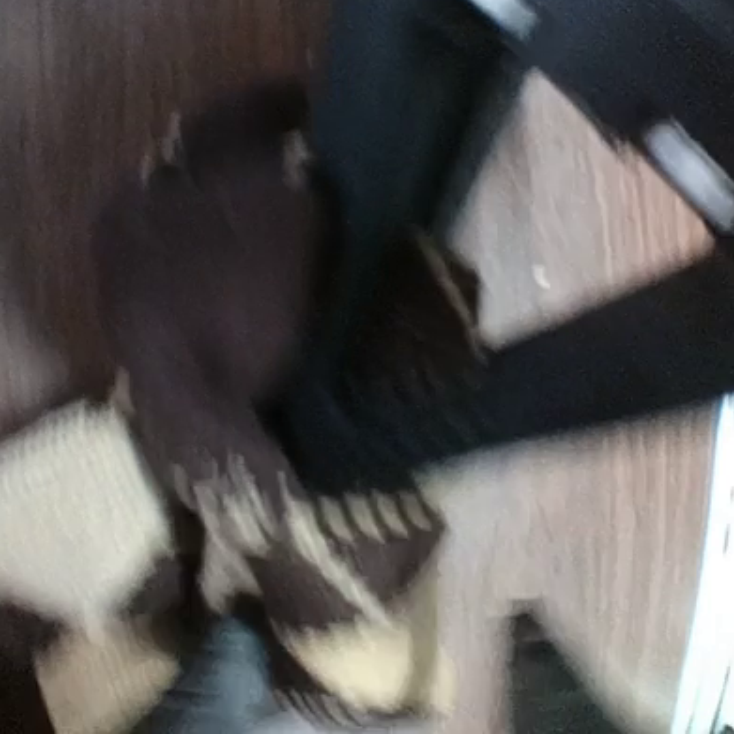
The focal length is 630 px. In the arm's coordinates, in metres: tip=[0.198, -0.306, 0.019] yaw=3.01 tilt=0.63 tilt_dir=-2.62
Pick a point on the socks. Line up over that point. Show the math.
Socks: at (224, 472)
Spot straight below the gripper: (325, 582)
Error right in the picture ≈ -0.023 m
Error up in the picture ≈ 0.031 m
Picture right, in the arm's axes = (cos(yaw), sin(yaw)) = (cos(3.01), sin(3.01)) = (-0.991, 0.131)
Picture up, in the arm's axes = (-sin(yaw), cos(yaw)) = (-0.131, -0.991)
Move = error right × picture right + error up × picture up = -0.023 × (-0.991, 0.131) + 0.031 × (-0.131, -0.991) = (0.019, -0.034) m
Target = tip + move = (0.198, -0.306) + (0.019, -0.034) = (0.217, -0.340) m
Length of the move = √(0.019² + (-0.034)²) = 0.039 m
Lined up before the move (within 0.02 m)? 0.039 ≥ 0.02, so no
